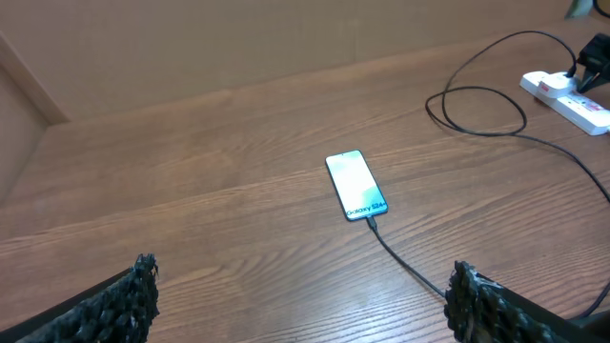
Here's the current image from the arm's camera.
Find the depth of the surface at [463, 74].
(A) 80.0 centimetres
(B) 18.2 centimetres
(C) 48.9 centimetres
(D) 29.8 centimetres
=> A
What distance is the surface at [240, 311] from the camera at?
(A) 45.4 centimetres
(B) 28.4 centimetres
=> A
Tell me which of the surface at [335, 57] and the surface at [282, 311] sits nearer to the lens.
(A) the surface at [282, 311]
(B) the surface at [335, 57]
=> A
Checking: how far is the surface at [491, 156] from my camera right now?
(A) 19.5 centimetres
(B) 34.3 centimetres
(C) 60.2 centimetres
(D) 105.9 centimetres
=> C
